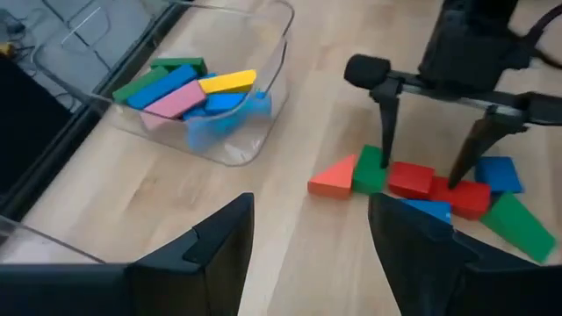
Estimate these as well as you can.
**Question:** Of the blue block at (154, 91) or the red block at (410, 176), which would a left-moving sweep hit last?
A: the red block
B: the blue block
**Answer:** B: the blue block

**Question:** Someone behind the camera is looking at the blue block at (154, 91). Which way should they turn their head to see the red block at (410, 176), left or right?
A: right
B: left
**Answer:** A: right

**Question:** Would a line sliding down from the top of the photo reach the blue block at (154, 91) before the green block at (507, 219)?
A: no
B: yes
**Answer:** B: yes

